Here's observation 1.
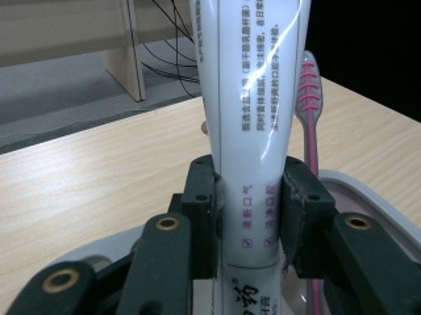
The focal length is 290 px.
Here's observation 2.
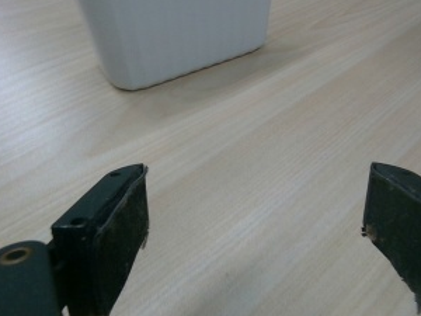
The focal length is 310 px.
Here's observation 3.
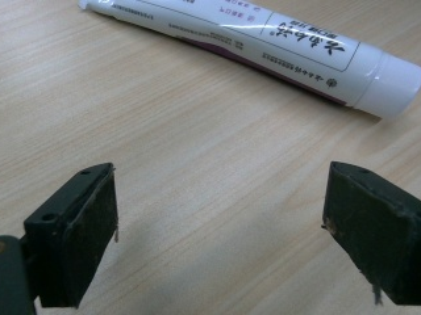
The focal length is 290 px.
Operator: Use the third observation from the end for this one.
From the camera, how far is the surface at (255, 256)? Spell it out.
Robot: ninety-three millimetres
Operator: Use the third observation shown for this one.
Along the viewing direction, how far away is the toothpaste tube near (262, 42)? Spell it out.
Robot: one hundred forty-seven millimetres
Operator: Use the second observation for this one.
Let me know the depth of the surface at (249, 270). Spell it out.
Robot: one hundred forty-seven millimetres
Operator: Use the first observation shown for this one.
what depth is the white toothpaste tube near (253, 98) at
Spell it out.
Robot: eighty-two millimetres
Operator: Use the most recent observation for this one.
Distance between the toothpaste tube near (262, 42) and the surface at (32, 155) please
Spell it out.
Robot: one hundred twenty-five millimetres
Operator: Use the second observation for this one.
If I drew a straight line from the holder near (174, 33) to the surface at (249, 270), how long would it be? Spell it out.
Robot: one hundred sixty-four millimetres
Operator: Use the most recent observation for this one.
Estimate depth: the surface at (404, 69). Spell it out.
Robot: one hundred thirty-seven millimetres
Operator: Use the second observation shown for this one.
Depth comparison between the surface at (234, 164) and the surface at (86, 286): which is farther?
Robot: the surface at (234, 164)
